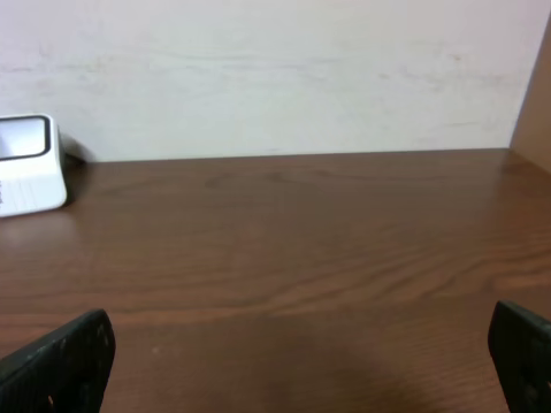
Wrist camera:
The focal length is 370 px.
what's the forward distance to the scanner @ [15, 166] from the fingertips along the gripper's pointing direction
Use inches. Round it. Digits only.
Answer: 12
Find the left/right offset of the scanner @ [15, 166] relative to the tips of the gripper. Use inches. Round it. Digits only. Count right as positive.
Answer: -12
